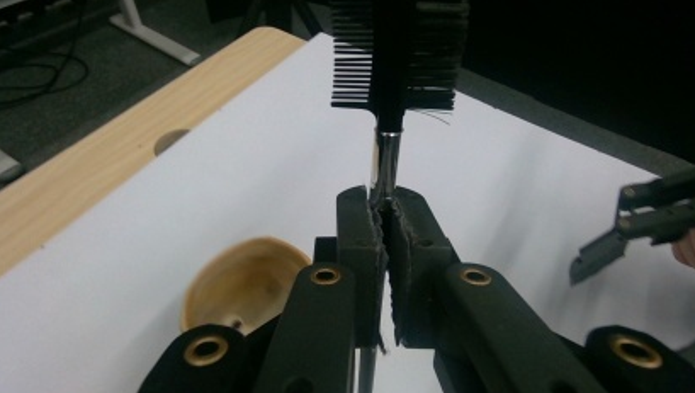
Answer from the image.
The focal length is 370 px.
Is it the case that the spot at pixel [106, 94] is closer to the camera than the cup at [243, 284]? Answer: no
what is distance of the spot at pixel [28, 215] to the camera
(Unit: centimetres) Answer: 32.1
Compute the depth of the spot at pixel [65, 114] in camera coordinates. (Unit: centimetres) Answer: 124.5
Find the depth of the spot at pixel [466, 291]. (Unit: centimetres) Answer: 6.8
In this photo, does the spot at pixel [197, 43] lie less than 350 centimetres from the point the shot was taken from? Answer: yes
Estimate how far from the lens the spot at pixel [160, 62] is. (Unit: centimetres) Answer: 146.0
